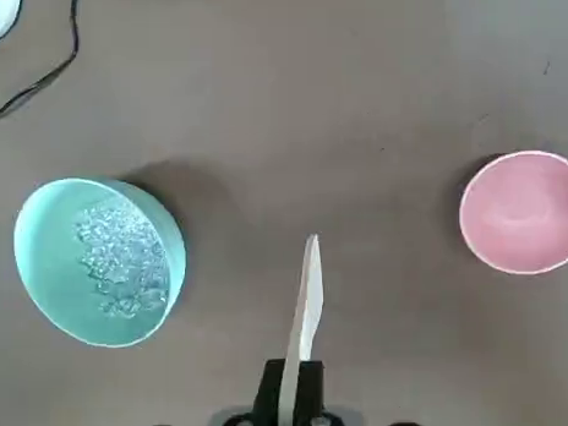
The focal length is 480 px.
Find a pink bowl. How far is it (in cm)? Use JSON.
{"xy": [530, 202], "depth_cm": 47.1}
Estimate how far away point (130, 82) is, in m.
0.55
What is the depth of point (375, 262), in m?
0.55
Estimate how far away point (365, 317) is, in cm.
56.9
